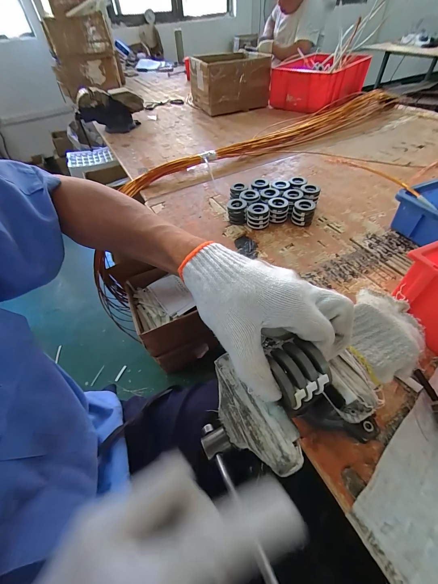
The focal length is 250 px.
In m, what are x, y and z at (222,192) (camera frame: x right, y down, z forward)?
(0.009, -0.284, 0.702)

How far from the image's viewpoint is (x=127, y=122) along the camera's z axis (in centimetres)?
117.5

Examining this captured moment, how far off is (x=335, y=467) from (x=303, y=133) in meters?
1.06

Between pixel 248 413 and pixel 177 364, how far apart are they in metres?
0.98

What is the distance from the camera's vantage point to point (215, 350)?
1.19 meters

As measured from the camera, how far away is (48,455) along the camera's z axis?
0.27 metres

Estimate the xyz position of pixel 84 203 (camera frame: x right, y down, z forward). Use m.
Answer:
(-0.156, -0.103, 0.284)

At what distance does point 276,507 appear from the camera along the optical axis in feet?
0.51

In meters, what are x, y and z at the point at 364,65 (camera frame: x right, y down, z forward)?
(0.726, -1.131, 1.223)

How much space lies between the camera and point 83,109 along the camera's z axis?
3.667 feet

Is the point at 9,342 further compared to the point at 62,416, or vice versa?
the point at 62,416

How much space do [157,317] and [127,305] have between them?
0.20 m

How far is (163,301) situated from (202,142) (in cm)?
68.7

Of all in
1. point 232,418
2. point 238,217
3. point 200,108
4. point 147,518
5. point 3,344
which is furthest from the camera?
point 200,108

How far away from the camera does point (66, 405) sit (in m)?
0.30

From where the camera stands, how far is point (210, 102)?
122.1 cm

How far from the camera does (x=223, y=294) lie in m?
0.20

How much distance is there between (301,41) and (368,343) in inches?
95.85

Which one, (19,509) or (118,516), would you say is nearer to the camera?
(118,516)

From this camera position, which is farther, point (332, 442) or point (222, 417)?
point (332, 442)

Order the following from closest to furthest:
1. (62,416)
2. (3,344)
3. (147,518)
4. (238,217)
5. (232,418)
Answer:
(147,518) < (232,418) < (3,344) < (62,416) < (238,217)

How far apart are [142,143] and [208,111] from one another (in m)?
0.48

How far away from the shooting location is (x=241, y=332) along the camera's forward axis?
0.19m
